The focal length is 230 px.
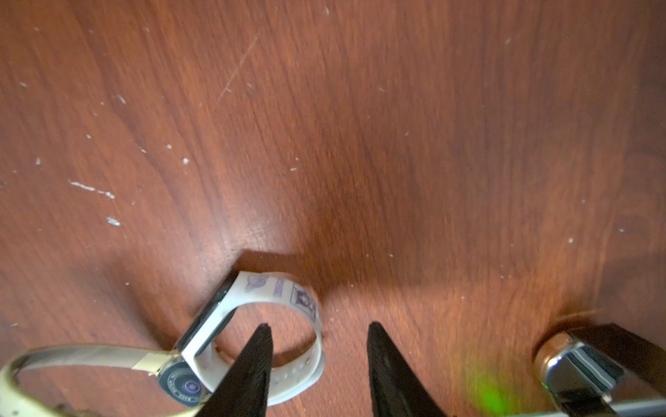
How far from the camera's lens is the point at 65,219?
10.4cm

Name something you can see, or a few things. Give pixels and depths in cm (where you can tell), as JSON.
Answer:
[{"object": "white-strap watch", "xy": [285, 292], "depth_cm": 10.5}, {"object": "cream watch", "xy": [71, 355]}]

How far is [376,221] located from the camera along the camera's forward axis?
0.104m

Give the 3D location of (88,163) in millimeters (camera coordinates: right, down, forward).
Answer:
(-97, -16, 96)

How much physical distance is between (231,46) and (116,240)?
0.310 ft

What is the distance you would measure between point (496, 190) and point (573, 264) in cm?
5.7

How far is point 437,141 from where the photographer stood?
0.309ft

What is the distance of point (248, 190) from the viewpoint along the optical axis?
0.100 metres

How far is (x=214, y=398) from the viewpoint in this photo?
60mm

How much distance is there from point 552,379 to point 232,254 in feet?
0.565

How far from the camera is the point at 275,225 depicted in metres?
0.105

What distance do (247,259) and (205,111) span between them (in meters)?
0.061

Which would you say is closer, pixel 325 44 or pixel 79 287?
pixel 325 44

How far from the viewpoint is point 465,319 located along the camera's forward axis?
121 mm

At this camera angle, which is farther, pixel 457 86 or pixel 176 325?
pixel 176 325

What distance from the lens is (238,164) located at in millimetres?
96

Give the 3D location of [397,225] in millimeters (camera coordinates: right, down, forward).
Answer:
(33, 8, 105)

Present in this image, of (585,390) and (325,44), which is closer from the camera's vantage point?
(325,44)
